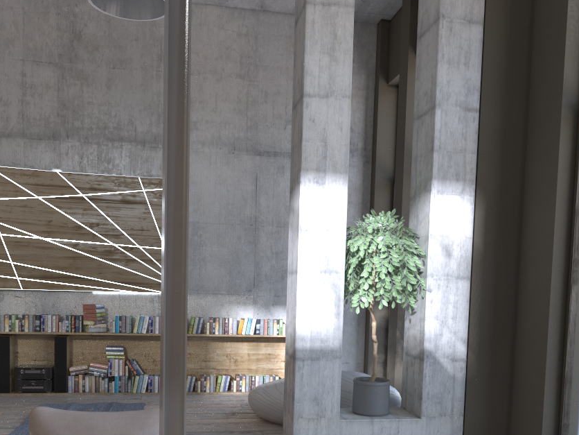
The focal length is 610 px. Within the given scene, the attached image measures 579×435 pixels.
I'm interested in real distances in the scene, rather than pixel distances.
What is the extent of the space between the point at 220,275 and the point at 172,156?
681 cm

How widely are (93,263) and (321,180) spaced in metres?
4.07

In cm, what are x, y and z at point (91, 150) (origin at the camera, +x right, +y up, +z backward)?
(-256, 85, -818)

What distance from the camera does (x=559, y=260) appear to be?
4.92 meters

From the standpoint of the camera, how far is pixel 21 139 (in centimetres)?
804

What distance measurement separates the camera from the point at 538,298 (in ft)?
16.5

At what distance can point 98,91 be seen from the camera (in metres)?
8.27

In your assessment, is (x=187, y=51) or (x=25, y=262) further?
(x=25, y=262)

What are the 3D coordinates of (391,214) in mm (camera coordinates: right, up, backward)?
(900, 19, -5426)

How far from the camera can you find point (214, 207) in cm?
838

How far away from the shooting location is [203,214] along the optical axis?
835 cm

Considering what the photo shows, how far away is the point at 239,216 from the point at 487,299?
4.02 metres

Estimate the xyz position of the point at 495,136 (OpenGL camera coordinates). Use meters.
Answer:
(1.79, 0.69, -5.46)

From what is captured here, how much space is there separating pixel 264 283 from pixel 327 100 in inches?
147

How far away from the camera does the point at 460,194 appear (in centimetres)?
536

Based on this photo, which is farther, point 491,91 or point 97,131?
point 97,131

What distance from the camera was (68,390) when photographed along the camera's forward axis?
7.56 m

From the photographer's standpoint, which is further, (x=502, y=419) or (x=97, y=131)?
(x=97, y=131)

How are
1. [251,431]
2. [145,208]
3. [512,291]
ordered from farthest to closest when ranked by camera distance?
[145,208] → [251,431] → [512,291]

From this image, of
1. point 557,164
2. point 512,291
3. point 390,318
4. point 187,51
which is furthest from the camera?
point 390,318

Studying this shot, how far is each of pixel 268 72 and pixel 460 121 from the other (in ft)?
12.7

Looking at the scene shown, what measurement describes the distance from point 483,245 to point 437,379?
1244 mm

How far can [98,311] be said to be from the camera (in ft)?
25.2
